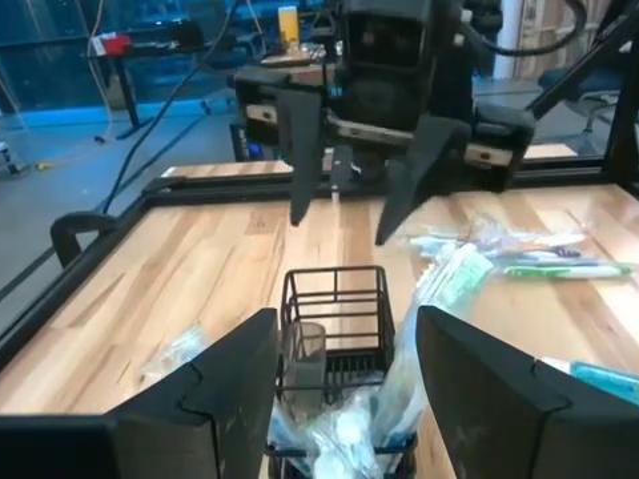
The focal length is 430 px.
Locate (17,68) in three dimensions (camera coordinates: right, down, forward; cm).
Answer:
(-310.7, -176.2, 436.1)

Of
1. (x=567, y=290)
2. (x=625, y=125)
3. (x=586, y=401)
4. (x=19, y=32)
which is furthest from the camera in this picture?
(x=19, y=32)

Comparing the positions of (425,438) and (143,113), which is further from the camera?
(143,113)

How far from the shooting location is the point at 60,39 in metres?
4.245

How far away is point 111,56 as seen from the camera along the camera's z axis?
12.865 ft

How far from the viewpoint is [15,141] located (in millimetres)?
4384

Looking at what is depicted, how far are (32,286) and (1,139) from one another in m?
3.142

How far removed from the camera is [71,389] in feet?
1.248

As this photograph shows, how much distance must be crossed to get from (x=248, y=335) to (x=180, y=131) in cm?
440.4

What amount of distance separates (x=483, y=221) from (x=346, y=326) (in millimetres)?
268

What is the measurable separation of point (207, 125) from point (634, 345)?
4.358 meters

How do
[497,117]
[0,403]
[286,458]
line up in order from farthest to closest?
[0,403] > [497,117] > [286,458]

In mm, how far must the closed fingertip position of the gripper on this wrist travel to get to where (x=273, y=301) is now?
364

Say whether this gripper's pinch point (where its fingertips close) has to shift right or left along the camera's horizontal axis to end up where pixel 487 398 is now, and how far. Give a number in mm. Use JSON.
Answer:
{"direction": "right", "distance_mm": 20}

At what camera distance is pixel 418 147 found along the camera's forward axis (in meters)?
0.245

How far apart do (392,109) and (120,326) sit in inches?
14.19

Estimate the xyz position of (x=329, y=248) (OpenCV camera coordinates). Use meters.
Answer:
(0.012, 0.011, 0.553)

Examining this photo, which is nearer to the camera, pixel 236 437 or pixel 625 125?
pixel 236 437

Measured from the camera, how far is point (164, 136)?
13.476ft

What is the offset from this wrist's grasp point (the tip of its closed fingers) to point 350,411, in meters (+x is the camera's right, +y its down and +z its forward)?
(0.005, 0.055, 0.078)

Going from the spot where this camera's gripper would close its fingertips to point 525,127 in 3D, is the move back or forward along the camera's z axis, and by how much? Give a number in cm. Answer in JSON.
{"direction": "forward", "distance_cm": 12.9}

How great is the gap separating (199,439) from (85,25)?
17.004 feet

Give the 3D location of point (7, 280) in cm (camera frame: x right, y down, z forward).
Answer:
(-165.9, 21.6, 224.0)

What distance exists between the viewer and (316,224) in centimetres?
61.1

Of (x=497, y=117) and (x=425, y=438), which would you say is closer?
(x=497, y=117)

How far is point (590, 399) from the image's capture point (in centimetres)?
6.1

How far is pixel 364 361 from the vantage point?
0.369 metres
